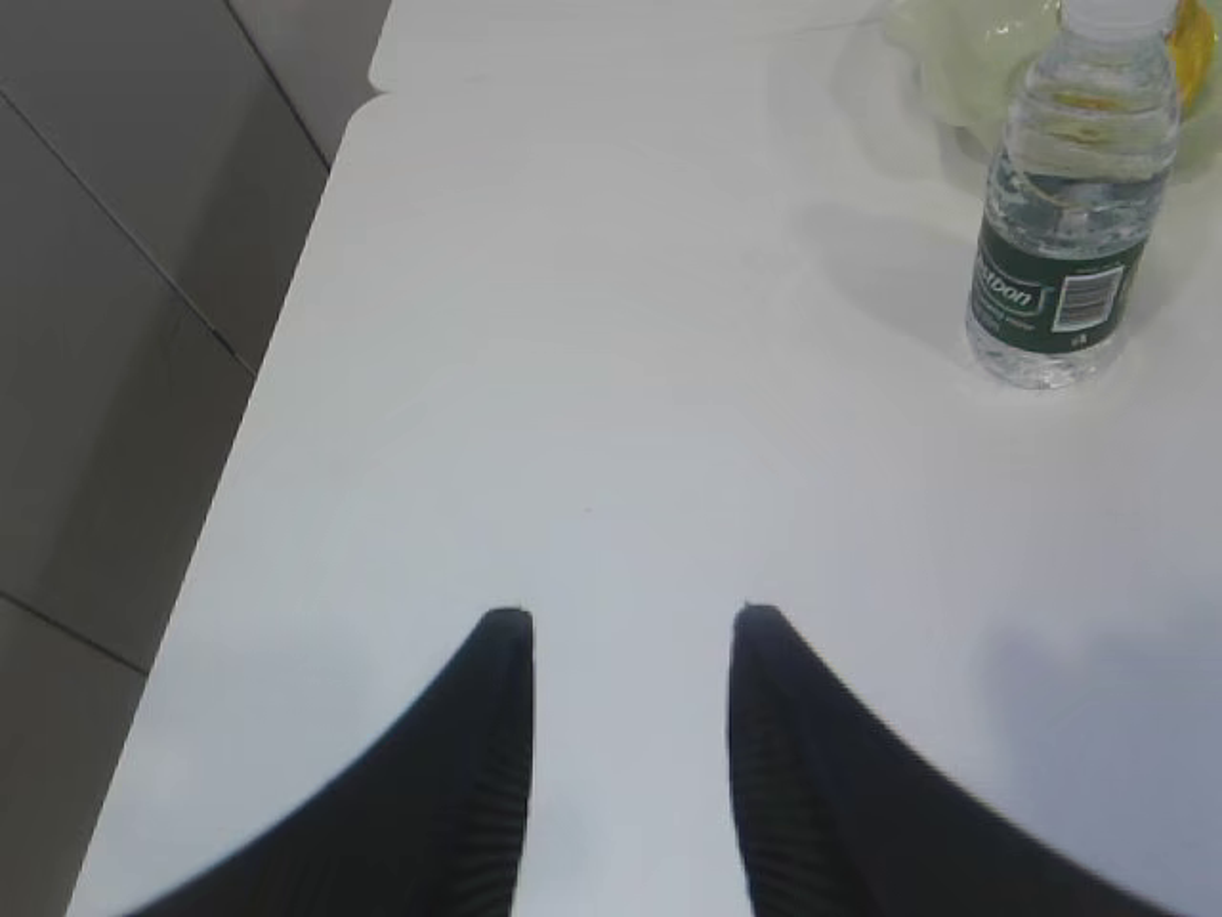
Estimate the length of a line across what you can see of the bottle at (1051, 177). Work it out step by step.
Real size ≈ 5.9 cm
Edge pixels: (992, 160), (1160, 210)
Apparent size = √((1160 - 992)² + (210 - 160)²) = 175 px
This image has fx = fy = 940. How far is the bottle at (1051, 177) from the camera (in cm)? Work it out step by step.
Depth = focal length · real size / apparent size = 940 · 5.9 / 175 = 31.7 cm
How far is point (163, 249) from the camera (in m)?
1.085
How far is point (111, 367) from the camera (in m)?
0.975
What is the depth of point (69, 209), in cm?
93.7
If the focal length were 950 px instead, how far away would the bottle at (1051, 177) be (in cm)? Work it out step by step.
Depth = focal length · real size / apparent size = 950 · 5.9 / 175 = 32.0 cm
